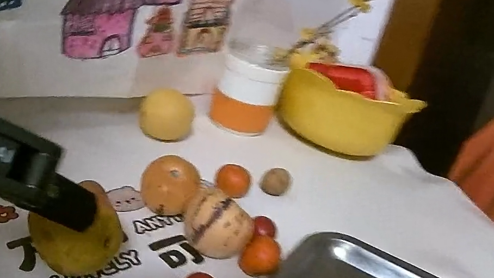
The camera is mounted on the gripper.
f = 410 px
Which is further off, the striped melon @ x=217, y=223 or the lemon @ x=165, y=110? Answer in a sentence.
From the camera's viewpoint, the farther of the striped melon @ x=217, y=223 and the lemon @ x=165, y=110 is the lemon.
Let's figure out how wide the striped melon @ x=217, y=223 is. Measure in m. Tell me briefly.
The width of the striped melon @ x=217, y=223 is 0.049 m.
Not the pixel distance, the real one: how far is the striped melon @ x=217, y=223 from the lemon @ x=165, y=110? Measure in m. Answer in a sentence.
The 3D distance between the striped melon @ x=217, y=223 and the lemon @ x=165, y=110 comes to 0.190 m.
